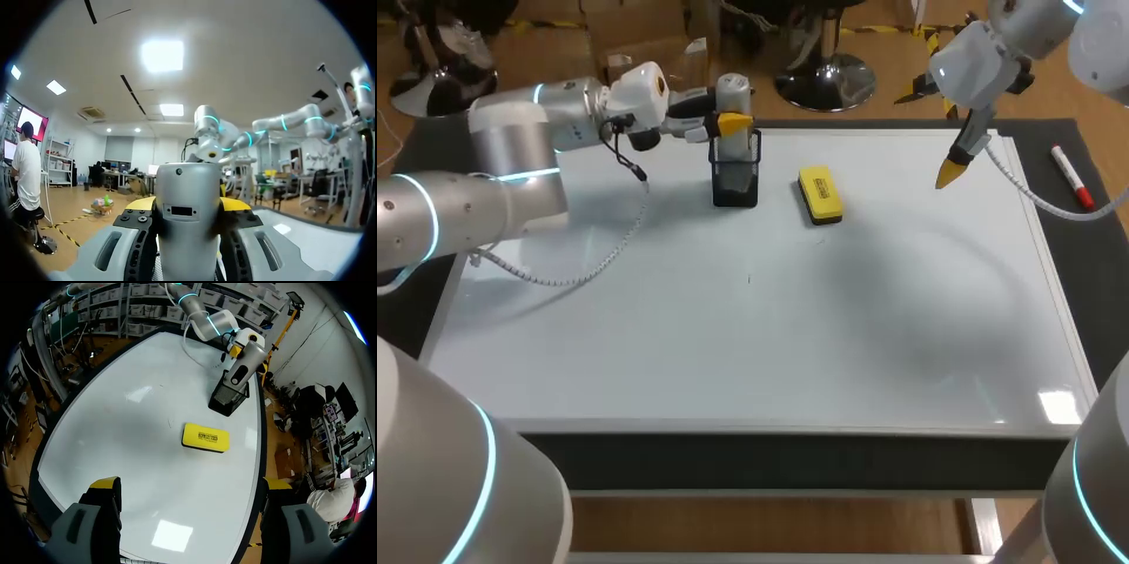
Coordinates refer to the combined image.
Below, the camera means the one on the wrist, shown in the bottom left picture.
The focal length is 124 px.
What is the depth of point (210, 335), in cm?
39.5
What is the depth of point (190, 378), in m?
0.393
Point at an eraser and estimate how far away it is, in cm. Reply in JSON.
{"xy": [205, 437], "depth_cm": 27.5}
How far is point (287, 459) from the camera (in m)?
1.074
